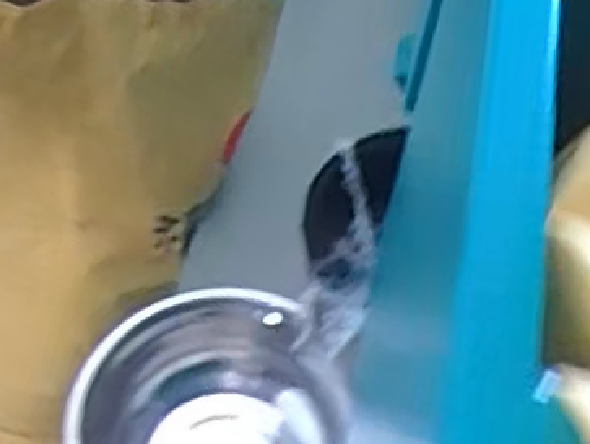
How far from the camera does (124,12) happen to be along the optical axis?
781 millimetres

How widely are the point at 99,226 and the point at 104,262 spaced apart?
41 millimetres

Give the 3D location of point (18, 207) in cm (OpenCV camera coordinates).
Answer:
(-26.4, -1.4, 105.8)

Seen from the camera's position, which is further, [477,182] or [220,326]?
[220,326]

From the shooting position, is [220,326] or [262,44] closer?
[262,44]

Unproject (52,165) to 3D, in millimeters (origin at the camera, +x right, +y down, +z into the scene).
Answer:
(-217, -51, 990)

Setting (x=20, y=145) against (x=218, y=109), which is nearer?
(x=218, y=109)

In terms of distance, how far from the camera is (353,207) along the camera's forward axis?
84.5 centimetres

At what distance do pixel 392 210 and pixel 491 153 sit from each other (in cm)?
11.7

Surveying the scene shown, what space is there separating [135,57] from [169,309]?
201mm

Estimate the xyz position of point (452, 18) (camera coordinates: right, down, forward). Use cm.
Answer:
(10.9, -14.1, 76.6)

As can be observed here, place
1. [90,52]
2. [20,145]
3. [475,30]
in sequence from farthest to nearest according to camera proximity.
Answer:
[20,145] > [90,52] > [475,30]

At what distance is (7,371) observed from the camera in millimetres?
1176

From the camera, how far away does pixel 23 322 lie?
1.14 metres

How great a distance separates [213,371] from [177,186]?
0.17m

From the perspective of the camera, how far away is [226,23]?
2.545ft

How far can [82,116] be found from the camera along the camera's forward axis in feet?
3.00

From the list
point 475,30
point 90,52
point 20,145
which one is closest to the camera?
point 475,30

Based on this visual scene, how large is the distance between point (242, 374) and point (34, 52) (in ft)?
0.99

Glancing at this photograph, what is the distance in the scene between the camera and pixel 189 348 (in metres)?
0.90

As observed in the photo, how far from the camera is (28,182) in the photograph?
1026 millimetres

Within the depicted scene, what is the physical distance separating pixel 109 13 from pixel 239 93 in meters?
0.11

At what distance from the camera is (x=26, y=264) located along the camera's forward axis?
3.623 ft
